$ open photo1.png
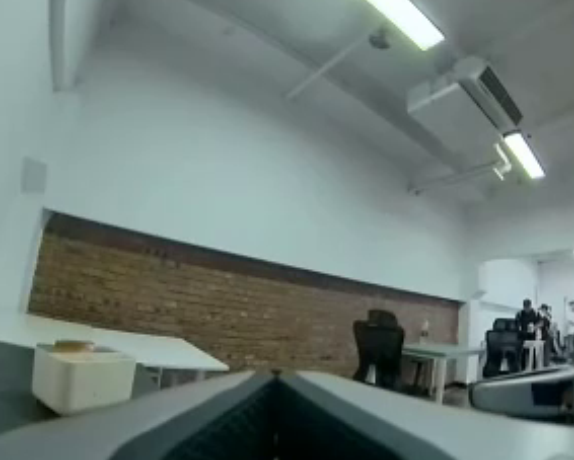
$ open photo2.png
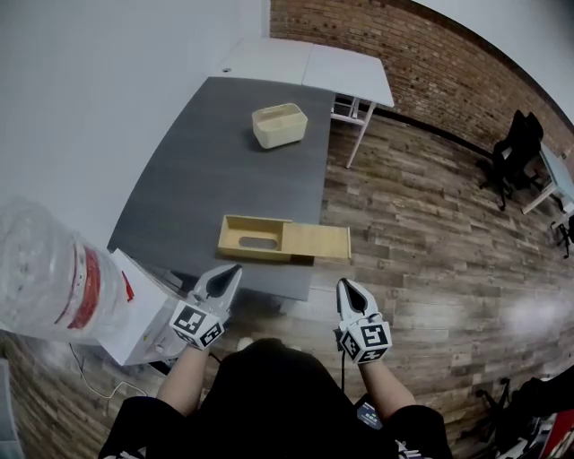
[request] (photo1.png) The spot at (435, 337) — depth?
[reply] ~3.75 m.
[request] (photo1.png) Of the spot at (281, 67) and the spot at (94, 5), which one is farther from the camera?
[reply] The spot at (281, 67).
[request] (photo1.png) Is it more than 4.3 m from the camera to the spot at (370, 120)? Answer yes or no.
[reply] No.
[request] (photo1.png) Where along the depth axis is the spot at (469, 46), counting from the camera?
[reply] ~2.17 m.
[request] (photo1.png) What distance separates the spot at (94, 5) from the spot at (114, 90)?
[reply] ~0.61 m.
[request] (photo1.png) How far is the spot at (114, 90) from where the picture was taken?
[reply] ~1.82 m.
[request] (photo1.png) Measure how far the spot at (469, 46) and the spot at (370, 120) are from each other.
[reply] ~1.16 m.
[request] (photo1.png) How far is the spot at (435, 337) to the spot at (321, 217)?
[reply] ~2.48 m.
